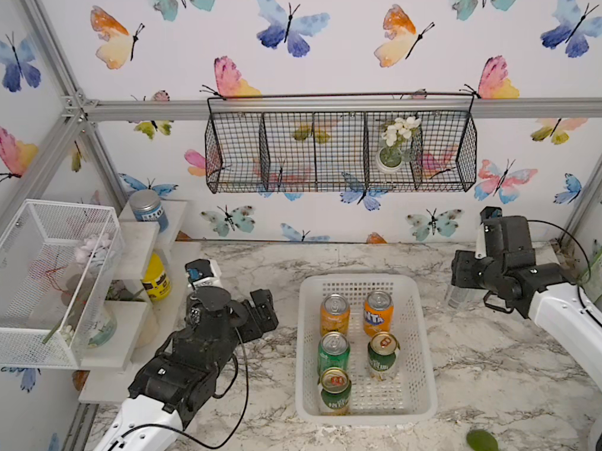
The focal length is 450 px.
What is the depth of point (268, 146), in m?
1.01
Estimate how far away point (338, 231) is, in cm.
122.7
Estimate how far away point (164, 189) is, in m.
1.14
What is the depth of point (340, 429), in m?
0.90
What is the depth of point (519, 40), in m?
0.88
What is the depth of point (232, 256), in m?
1.20
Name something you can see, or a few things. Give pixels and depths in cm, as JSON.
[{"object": "white flowers in vase", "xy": [389, 157], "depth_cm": 97.4}, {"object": "green leaf", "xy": [481, 439], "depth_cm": 87.8}]
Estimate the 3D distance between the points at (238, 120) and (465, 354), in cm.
71.9
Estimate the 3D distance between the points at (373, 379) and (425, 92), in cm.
62.5
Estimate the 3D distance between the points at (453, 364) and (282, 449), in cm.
41.6
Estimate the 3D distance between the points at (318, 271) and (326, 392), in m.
0.42
